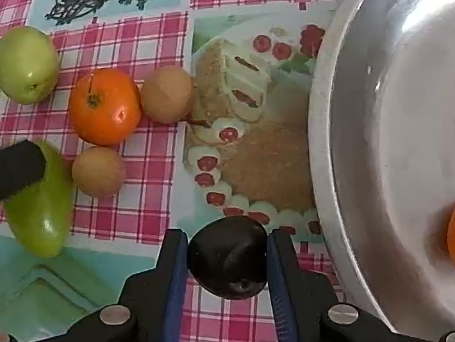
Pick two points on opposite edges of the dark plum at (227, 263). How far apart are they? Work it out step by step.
Actual size ≈ 2.7 cm
Edge pixels: (227, 217), (227, 299)
Size in the image = 299 − 217 = 82 px
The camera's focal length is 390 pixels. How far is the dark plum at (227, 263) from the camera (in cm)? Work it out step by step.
Distance from the camera = focal length × actual size ÷ size in the image = 390 × 2.7 ÷ 82 = 12.8 cm
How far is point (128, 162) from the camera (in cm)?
19.5
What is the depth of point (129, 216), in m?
0.186
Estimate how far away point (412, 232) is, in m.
0.152
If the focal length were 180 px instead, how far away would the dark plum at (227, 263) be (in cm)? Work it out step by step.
Distance from the camera = focal length × actual size ÷ size in the image = 180 × 2.7 ÷ 82 = 5.9 cm
